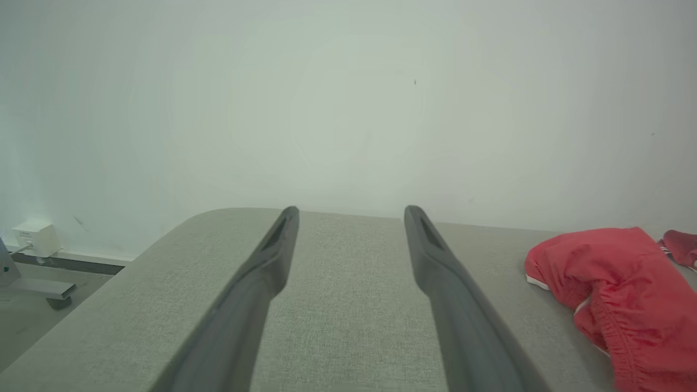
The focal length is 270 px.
Checking: how far is point (x=319, y=116) from my camera right now? Answer: 57 centimetres
What is the direct line distance between point (x=293, y=92) and point (x=319, y=116)? Answer: 7 centimetres
how far away is point (x=282, y=101) from the camera in this shot Answer: 56 centimetres
what is distance of point (x=293, y=92) to the camera Answer: 56 centimetres
i need the depth for point (x=135, y=340) Answer: 24 centimetres
What's the straight distance from point (x=415, y=178) over to point (x=146, y=172)? Answer: 65 centimetres
How far back from the lens is point (x=292, y=82)? Answer: 55 centimetres
What's the camera's distance to point (x=146, y=172)? Answer: 63 centimetres
